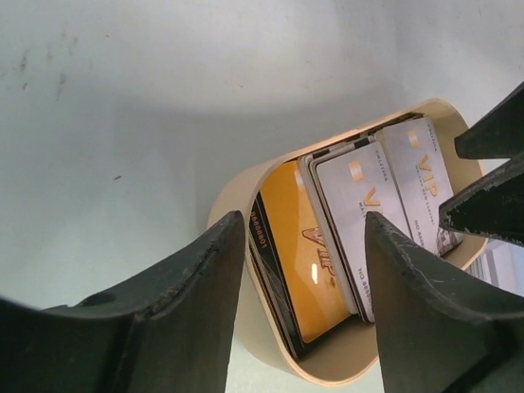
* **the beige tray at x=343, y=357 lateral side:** right
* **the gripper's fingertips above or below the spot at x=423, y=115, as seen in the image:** below
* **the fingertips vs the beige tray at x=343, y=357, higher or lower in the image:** higher
